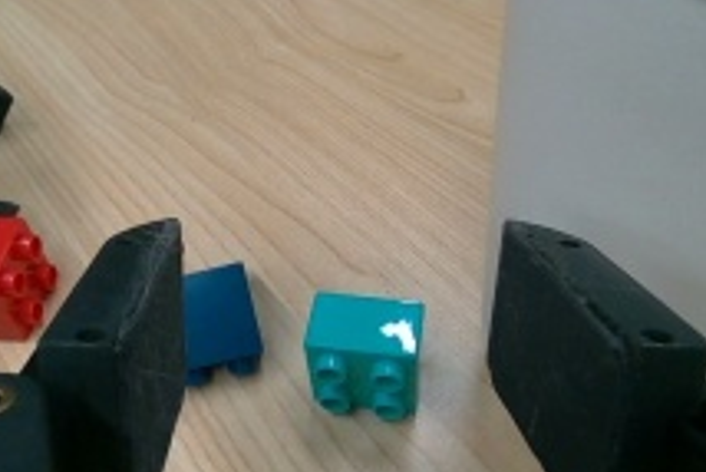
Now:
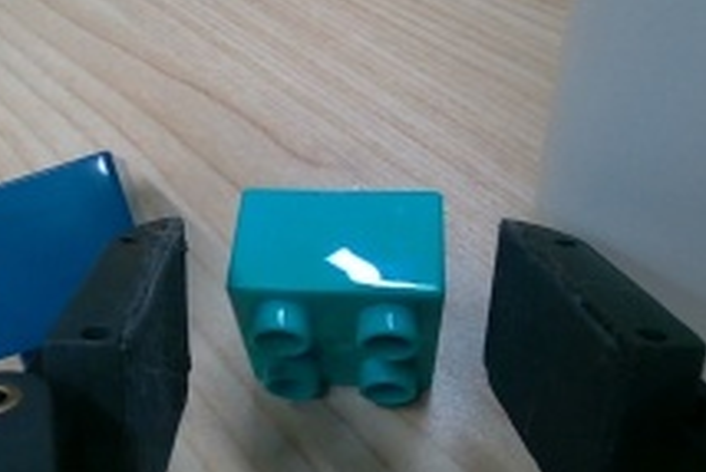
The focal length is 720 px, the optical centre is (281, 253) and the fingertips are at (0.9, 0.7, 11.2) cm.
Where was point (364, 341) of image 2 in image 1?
[375, 379]
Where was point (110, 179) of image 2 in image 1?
[242, 278]
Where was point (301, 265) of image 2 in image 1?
[343, 334]
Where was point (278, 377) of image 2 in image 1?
[327, 398]
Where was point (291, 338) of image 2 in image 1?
[336, 374]
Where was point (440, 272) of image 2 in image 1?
[417, 345]
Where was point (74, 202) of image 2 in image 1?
[220, 290]
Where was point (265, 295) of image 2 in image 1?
[323, 350]
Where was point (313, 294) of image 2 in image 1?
[349, 351]
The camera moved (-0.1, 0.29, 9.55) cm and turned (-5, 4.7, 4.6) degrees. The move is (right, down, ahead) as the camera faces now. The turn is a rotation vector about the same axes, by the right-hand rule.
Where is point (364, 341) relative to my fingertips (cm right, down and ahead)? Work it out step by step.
Same point in image 1: (375, 379)
Lens distortion: small
With the camera's turn undone = (375, 379) rotated by (5, -4.7, -4.6) degrees = (322, 309)
Disparity in x = 322 − 364 = -42 px
Pixels from centre = 322 − 281 = 41 px
Depth = (focal length × move right − pixels from centre × move ahead) ÷ disparity = (720 × (-0.1) − 41 × 9.55) ÷ (-42) = (-72 − 391.55) ÷ (-42) = -463.55 ÷ (-42) = 11.0 cm
Right of the camera = (x − centre x) × depth ÷ focal length = (364 − 281) × 11.0 ÷ 720 = 1.3 cm
Down from the camera = (y − centre y) × depth ÷ focal length = (341 − 253) × 11.0 ÷ 720 = 1.3 cm
Offset = (right, down, depth) − fingertips = (1.3, 1.3, 11.0) − (0.9, 0.7, 11.2) = (0.4, 0.6, -0.2) cm
Between the fingers? yes
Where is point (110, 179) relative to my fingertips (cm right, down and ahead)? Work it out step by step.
Same point in image 1: (242, 278)
Lens distortion: small
With the camera's turn undone = (242, 278) rotated by (5, -4.7, -4.6) degrees = (182, 221)
Disparity in x = 182 − 110 = 72 px
Pixels from centre = 182 − 281 = -99 px
Depth = (focal length × move right − pixels from centre × move ahead) ÷ disparity = (720 × (-0.1) − (-99) × 9.55) ÷ 72 = (-72 − (-945.45)) ÷ 72 = 873.45 ÷ 72 = 12.1 cm
Right of the camera = (x − centre x) × depth ÷ focal length = (110 − 281) × 12.1 ÷ 720 = -2.9 cm
Down from the camera = (y − centre y) × depth ÷ focal length = (179 − 253) × 12.1 ÷ 720 = -1.2 cm
Offset = (right, down, depth) − fingertips = (-2.9, -1.2, 12.1) − (0.9, 0.7, 11.2) = (-3.8, -1.9, 0.9) cm
Between the fingers? maybe
